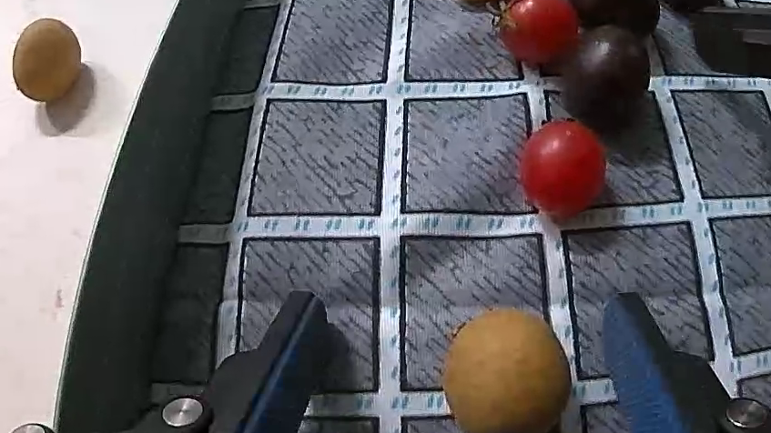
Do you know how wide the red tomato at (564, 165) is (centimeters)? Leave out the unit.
2.1

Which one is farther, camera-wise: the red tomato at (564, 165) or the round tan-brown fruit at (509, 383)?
red tomato

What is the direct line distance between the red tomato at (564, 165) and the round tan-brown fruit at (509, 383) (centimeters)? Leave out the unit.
5.2

